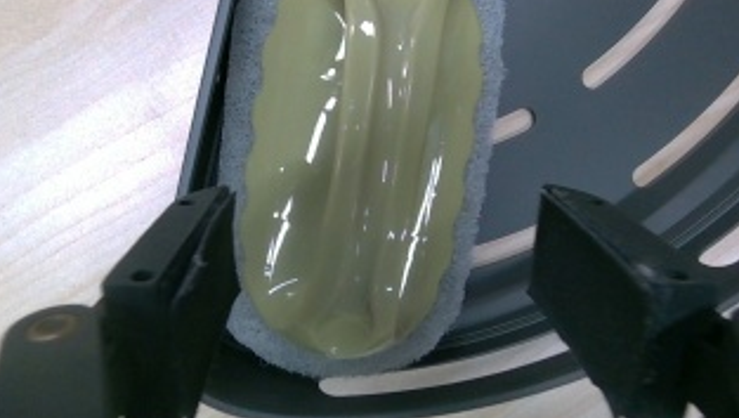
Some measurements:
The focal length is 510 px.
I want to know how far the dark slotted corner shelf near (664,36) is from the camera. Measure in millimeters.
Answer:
The depth is 182 millimeters.
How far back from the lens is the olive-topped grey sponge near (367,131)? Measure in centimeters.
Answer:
Looks like 12.9 centimeters.
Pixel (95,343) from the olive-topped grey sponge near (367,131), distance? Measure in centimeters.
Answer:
Just about 8.4 centimeters.
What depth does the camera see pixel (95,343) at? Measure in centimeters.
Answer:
Roughly 6.2 centimeters from the viewpoint.
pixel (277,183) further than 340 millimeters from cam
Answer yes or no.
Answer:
no
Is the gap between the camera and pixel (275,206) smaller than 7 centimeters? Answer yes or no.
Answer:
no
